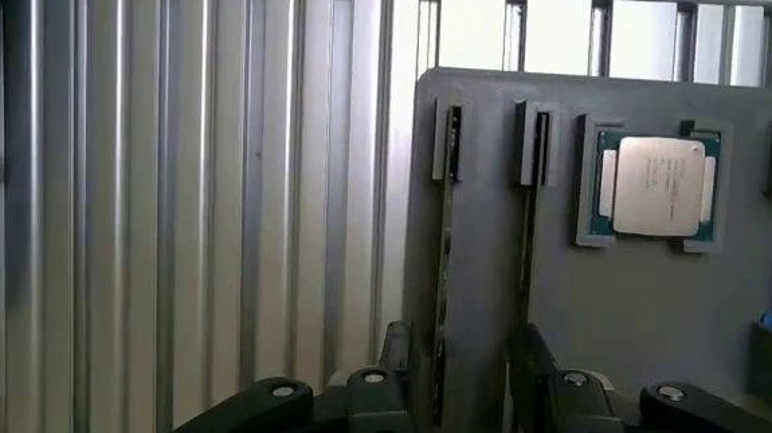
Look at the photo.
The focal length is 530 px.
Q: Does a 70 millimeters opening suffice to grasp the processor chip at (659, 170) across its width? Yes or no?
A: yes
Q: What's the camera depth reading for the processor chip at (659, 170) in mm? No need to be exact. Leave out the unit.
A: 225
